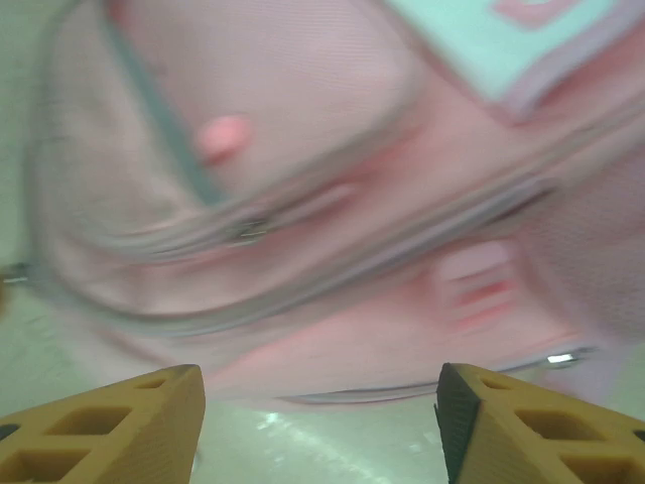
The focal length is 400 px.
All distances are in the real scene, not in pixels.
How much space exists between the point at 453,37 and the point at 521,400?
0.476ft

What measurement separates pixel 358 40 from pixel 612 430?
170 mm

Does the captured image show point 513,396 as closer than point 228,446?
Yes

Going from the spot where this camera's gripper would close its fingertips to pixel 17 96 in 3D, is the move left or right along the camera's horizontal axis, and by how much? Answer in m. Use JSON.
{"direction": "left", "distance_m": 0.324}

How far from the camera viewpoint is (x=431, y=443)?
208 millimetres

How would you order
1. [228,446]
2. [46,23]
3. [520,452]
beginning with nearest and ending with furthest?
[520,452] < [228,446] < [46,23]

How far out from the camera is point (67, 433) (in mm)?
68

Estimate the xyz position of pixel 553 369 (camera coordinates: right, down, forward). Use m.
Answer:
(0.111, 0.062, 0.188)

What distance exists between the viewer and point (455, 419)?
0.08 m

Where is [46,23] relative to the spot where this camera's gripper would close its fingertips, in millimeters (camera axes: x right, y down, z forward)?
(-290, -263, 324)

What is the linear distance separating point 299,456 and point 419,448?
0.07 meters

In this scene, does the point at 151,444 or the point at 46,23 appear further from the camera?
the point at 46,23

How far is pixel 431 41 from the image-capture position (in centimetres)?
16.6

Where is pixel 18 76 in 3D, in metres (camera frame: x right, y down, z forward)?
(-0.326, -0.177, 0.426)

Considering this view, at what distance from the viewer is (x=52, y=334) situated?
344mm

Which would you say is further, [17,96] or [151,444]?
[17,96]

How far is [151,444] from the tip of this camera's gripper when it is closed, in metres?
0.04

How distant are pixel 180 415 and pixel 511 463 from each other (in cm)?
6.2

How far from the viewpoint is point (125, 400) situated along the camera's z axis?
0.07 metres

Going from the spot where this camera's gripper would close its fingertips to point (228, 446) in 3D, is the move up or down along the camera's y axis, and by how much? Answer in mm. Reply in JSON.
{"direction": "down", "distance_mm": 101}

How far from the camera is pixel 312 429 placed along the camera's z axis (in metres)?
0.24

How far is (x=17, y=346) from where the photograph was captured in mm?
362

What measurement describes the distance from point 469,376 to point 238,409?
21.2cm

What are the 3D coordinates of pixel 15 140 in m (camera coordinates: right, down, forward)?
(-0.318, -0.103, 0.410)

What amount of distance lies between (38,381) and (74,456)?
1.197ft

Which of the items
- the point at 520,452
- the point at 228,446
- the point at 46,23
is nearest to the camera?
the point at 520,452

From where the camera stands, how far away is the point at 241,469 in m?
0.25
